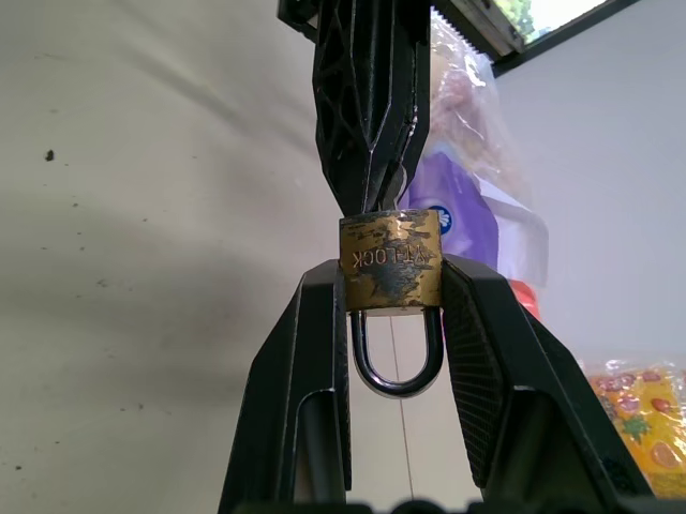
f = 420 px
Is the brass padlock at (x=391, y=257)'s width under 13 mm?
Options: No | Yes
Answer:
No
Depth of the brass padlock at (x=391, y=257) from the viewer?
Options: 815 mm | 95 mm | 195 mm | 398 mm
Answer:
95 mm
